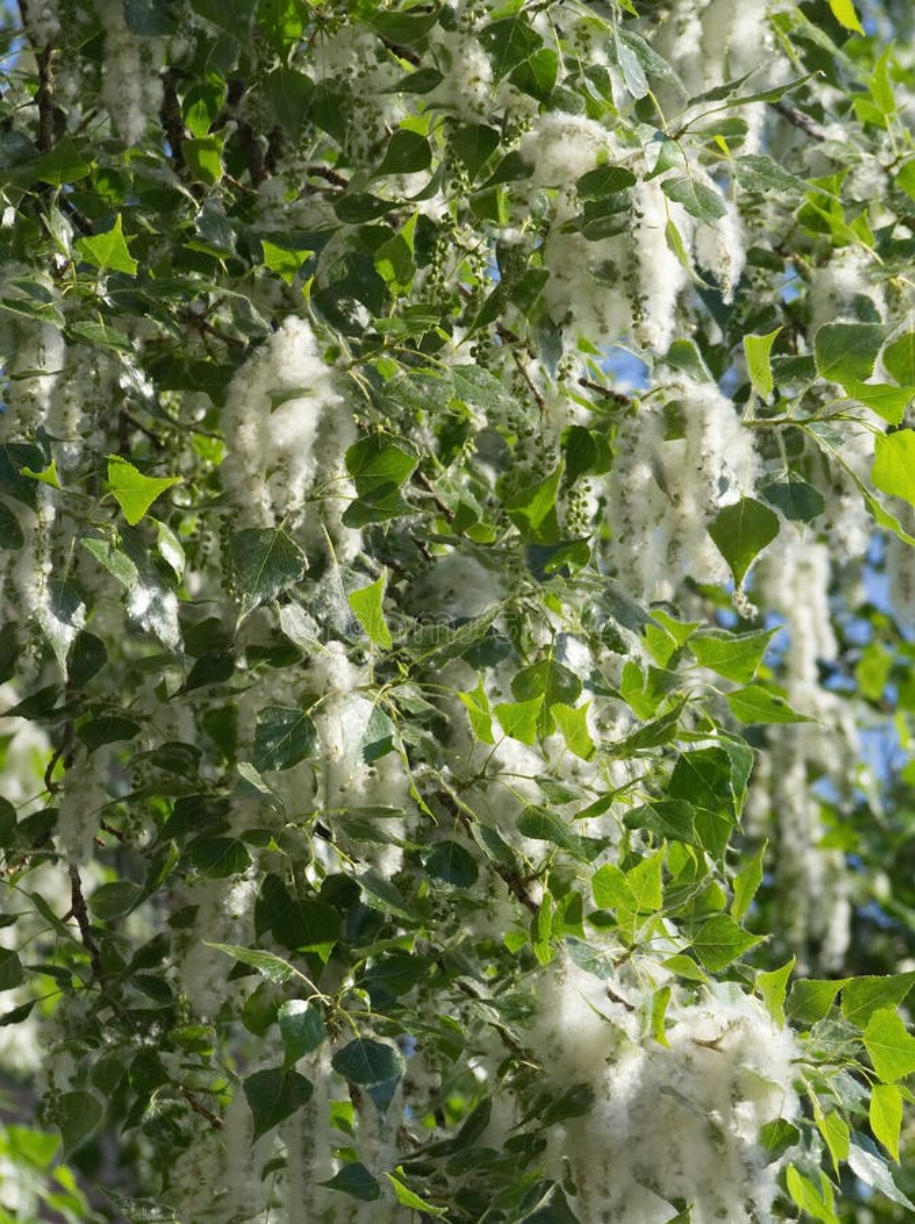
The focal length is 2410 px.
which is nearer, the dark brown branch at pixel x=83, y=921 or the white fluff at pixel x=283, y=430 The white fluff
Jaw opening for the bright green new leaf at pixel x=743, y=533? Report lengths in cm. Roughly 4 centimeters
I'm curious how long the white fluff at pixel x=283, y=430 is. Report lengths in cm. Roughly 14 centimeters
